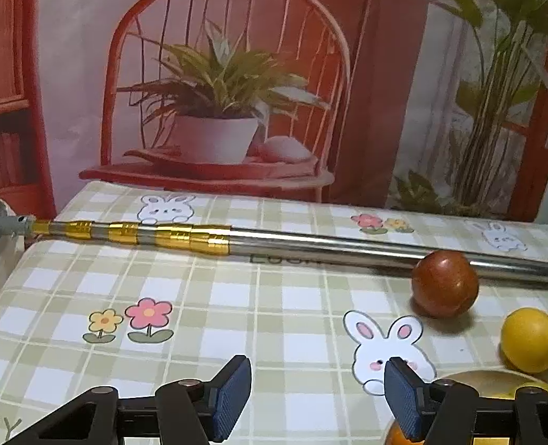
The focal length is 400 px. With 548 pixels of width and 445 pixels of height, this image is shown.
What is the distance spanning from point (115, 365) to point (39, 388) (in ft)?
0.21

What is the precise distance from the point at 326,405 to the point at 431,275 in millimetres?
148

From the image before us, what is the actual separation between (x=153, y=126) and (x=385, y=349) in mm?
524

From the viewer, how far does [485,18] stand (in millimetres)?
563

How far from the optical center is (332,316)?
335 mm

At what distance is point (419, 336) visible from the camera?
0.32 meters

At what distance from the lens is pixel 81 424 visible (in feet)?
0.26

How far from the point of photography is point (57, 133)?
0.62 m

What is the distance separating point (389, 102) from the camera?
64.8 centimetres

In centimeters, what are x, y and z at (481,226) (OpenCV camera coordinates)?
(30.1, 0.0, 52.1)

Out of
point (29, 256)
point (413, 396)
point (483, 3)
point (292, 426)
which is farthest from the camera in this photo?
point (483, 3)

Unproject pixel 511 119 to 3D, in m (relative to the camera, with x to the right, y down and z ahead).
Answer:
(0.455, -0.217, 0.657)

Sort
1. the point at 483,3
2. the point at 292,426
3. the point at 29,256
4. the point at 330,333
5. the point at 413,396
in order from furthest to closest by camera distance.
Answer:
1. the point at 483,3
2. the point at 29,256
3. the point at 330,333
4. the point at 292,426
5. the point at 413,396

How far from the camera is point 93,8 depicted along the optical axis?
521mm

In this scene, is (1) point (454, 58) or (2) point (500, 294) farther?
(1) point (454, 58)

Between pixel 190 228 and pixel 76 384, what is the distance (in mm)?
195

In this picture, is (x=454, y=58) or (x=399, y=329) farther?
(x=454, y=58)

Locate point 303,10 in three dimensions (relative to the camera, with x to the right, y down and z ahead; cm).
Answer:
(3.9, -33.6, 56.1)

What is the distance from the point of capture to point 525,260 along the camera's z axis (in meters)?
0.39

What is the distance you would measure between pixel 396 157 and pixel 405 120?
7.4 cm

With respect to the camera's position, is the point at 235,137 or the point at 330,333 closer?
the point at 330,333

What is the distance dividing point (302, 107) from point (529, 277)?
440 mm

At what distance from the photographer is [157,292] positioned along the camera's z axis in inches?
13.59
